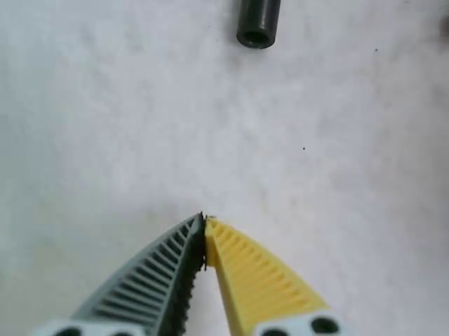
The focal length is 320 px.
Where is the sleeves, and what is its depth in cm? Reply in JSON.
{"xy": [258, 24], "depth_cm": 14.6}
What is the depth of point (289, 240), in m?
0.145
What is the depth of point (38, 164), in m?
0.159
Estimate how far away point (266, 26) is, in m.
0.147
